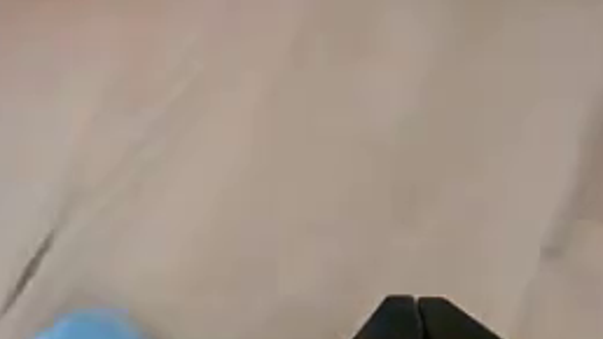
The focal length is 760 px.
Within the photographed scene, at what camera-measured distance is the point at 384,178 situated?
0.747 feet

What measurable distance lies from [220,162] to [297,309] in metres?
0.05

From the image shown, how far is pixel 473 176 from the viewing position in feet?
0.76

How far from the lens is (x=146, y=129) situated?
0.22 metres

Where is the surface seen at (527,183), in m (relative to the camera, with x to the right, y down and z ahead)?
(0.070, 0.004, 0.232)

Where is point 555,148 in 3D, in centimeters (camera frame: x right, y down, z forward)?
(8.0, -0.6, 23.5)

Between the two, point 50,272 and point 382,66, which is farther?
point 382,66

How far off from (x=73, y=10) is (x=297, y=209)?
3.50 inches

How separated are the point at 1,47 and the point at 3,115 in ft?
0.07

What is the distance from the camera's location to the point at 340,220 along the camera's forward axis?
22.4 centimetres

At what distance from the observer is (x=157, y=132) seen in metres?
0.22

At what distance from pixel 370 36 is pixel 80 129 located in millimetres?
92

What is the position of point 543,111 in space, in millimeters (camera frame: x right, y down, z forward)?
(76, -18, 237)

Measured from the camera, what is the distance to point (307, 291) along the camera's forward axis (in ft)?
0.72

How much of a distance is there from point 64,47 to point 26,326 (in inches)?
3.18

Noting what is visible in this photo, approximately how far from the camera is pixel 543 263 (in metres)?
0.23

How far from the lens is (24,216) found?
0.703 feet

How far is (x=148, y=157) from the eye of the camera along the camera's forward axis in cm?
22.1
